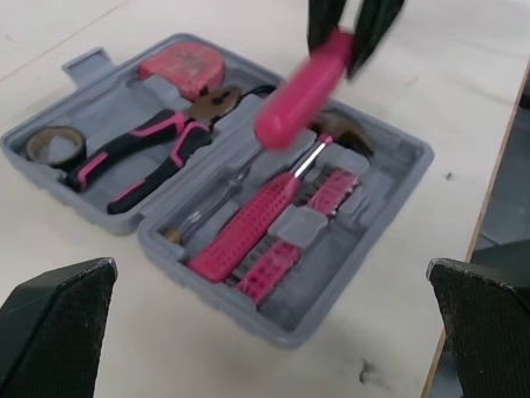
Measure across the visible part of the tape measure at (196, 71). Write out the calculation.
Physical size ≈ 6.2 cm
Edge pixels: (156, 53), (222, 83)
Size in the image = √((222 - 156)² + (83 - 53)²) = 72 px
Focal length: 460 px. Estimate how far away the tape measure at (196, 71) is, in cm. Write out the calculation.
Distance from the camera = focal length · physical size / size in the image = 460 · 6.2 / 72 = 39.6 cm
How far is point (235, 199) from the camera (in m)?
0.304
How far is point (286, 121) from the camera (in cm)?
23.1
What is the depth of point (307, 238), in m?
0.279
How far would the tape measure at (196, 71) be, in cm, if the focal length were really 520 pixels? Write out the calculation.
Distance from the camera = focal length · physical size / size in the image = 520 · 6.2 / 72 = 44.8 cm
